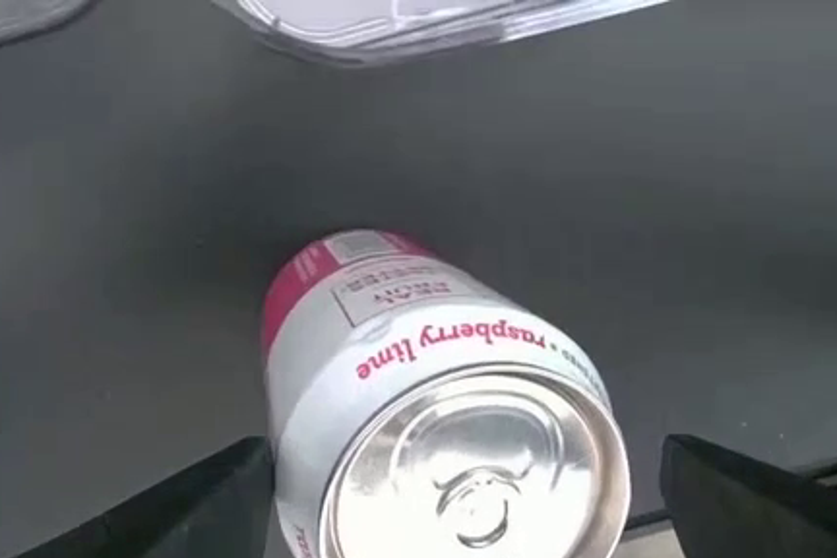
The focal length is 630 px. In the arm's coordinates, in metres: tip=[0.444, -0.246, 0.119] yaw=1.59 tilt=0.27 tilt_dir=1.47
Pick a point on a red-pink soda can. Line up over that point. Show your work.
Red-pink soda can: pixel (444, 483)
Going straight down, the gripper lands at: (468, 464)
Error right in the image: about -0.006 m
Error up in the image: about -0.001 m
Image right, in the arm's axes = (cos(yaw), sin(yaw)) = (cos(1.59), sin(1.59)) = (-0.019, 1.000)
Image up, in the arm's axes = (-sin(yaw), cos(yaw)) = (-1.000, -0.019)
Move = error right * image right + error up * image up = -0.006 * (-0.019, 1.000) + (-0.001) * (-1.000, -0.019) = (0.001, -0.006) m
Goal = tip + move = (0.444, -0.246) + (0.001, -0.006) = (0.445, -0.252) m
Distance to move = sqrt(0.001^2 + (-0.006)^2) = 0.006 m
Lined up already (within 0.02 m)? 0.006 < 0.02, so yes
